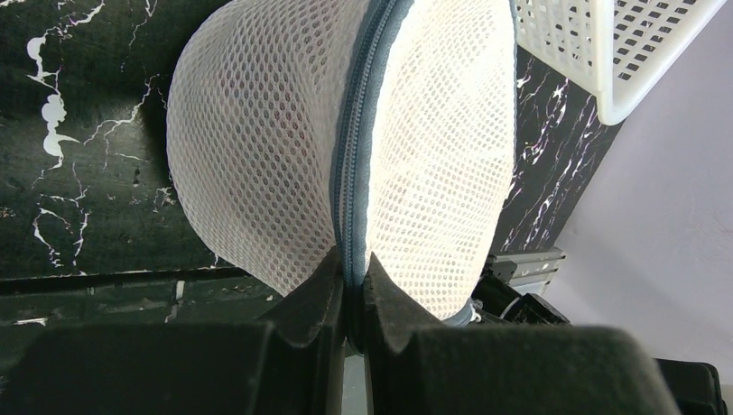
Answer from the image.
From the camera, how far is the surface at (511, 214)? 513 mm
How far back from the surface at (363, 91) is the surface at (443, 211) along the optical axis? 82 mm
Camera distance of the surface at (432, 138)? 174 mm
